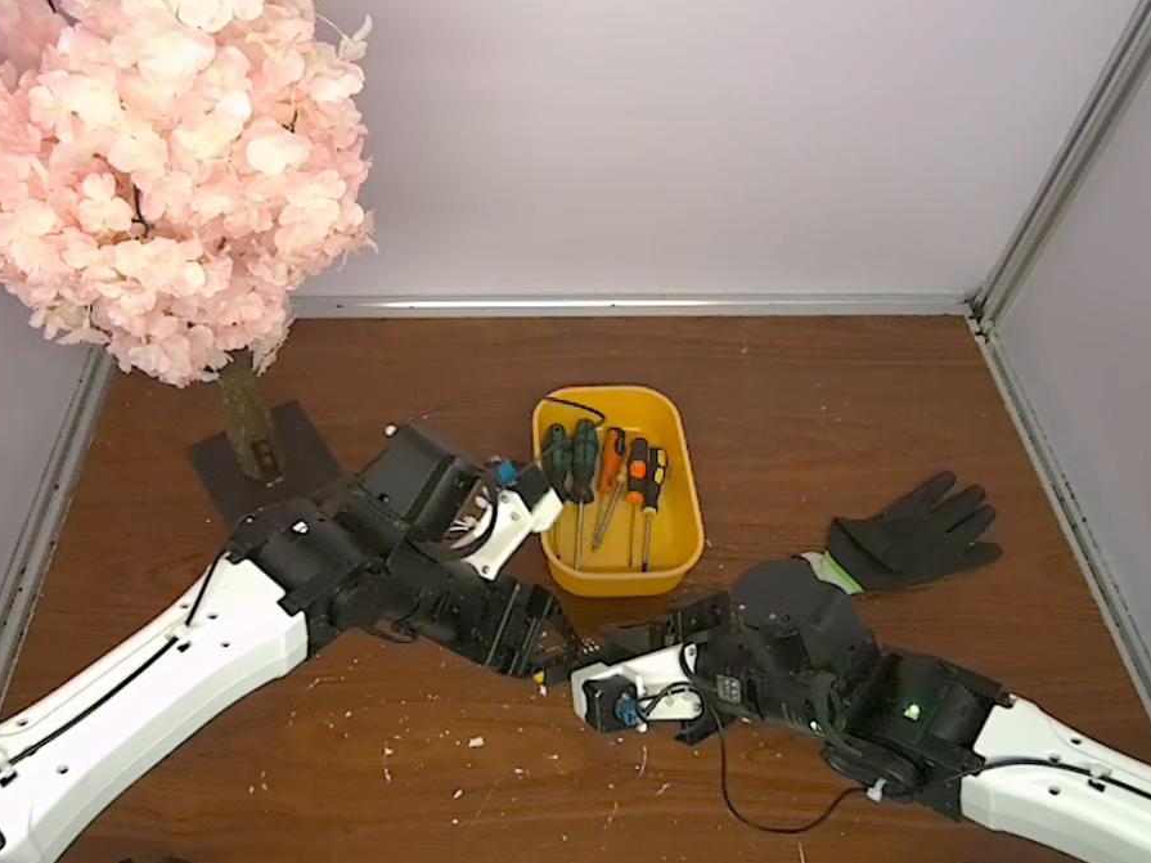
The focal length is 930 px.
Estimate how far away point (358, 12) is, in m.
1.32
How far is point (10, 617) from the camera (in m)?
1.00
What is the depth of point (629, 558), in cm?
99.1
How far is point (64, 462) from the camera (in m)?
1.14
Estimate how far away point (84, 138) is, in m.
0.58
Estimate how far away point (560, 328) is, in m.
1.22
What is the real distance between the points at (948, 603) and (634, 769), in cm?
38.3
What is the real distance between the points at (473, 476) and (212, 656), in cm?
20.2
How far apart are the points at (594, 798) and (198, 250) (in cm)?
58.8
